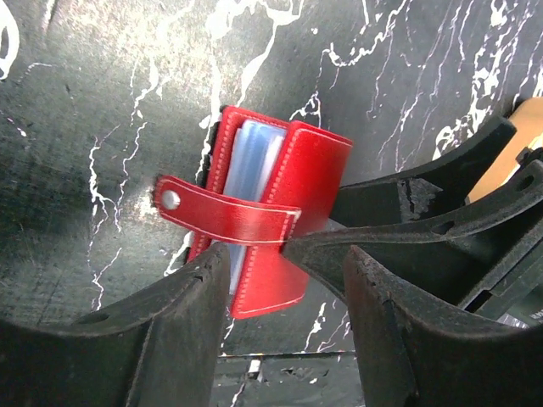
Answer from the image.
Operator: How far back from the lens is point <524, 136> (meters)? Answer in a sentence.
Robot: From where the picture was taken, point <524, 136> is about 0.318 meters away.
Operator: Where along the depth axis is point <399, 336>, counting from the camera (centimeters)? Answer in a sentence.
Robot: The distance between the lens and point <399, 336> is 7.2 centimeters.
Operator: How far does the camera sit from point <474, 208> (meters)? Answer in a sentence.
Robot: The range from the camera to point <474, 208> is 0.144 meters.
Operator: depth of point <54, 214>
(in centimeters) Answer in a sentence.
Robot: Along the camera's viewing axis, point <54, 214> is 16.3 centimeters out.
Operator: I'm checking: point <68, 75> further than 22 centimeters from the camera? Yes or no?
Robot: no
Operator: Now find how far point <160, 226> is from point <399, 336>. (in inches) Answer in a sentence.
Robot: The distance of point <399, 336> from point <160, 226> is about 5.7 inches.
